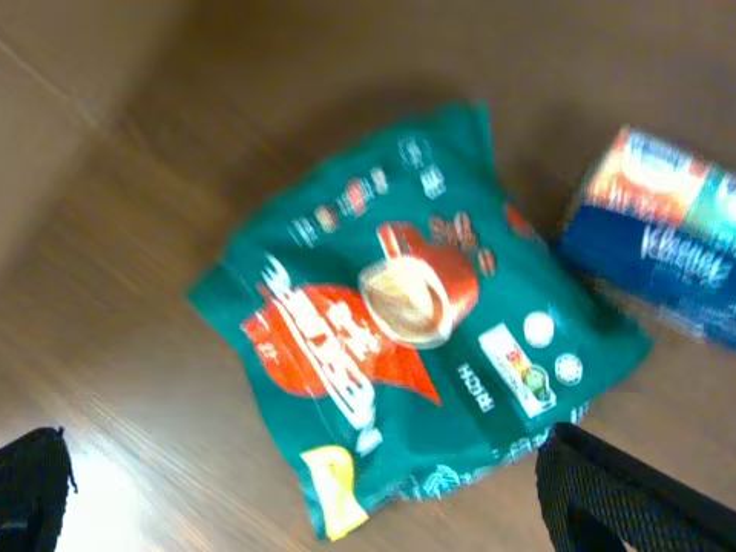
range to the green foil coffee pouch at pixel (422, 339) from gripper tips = 196 millimeters
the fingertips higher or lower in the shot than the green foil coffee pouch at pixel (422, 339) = lower
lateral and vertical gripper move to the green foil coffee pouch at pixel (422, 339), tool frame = right: 63 millimeters; down: 83 millimeters
